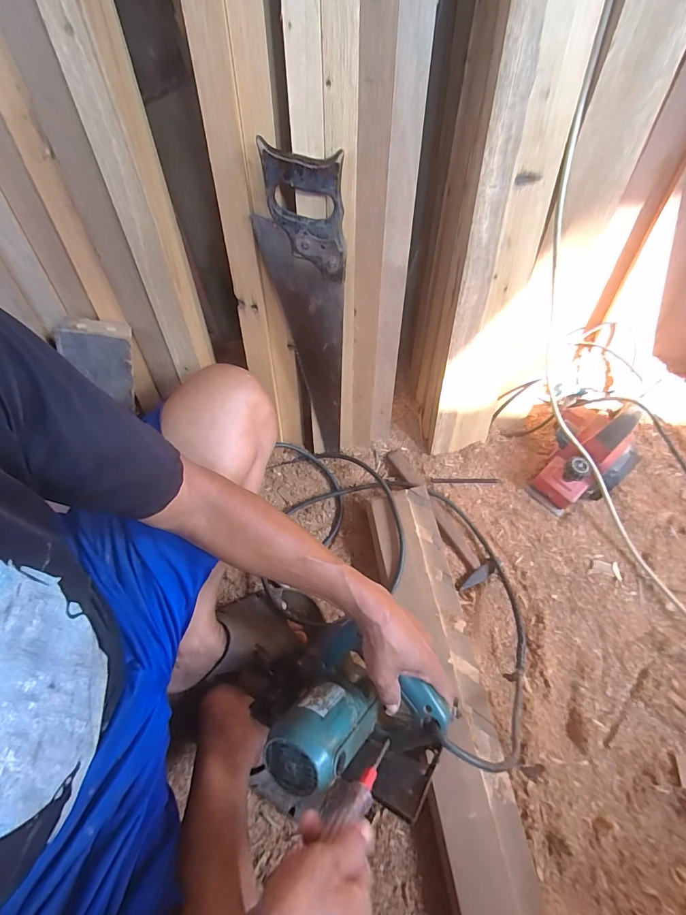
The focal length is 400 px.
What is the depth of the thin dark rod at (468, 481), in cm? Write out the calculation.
Edges: (429, 481), (499, 481)
Real span ≈ 13.7 cm
Span in pixels = 499 − 429 = 70 px
Distance = focal length × real span / span in pixels = 400 × 13.7 / 70 = 78.3 cm
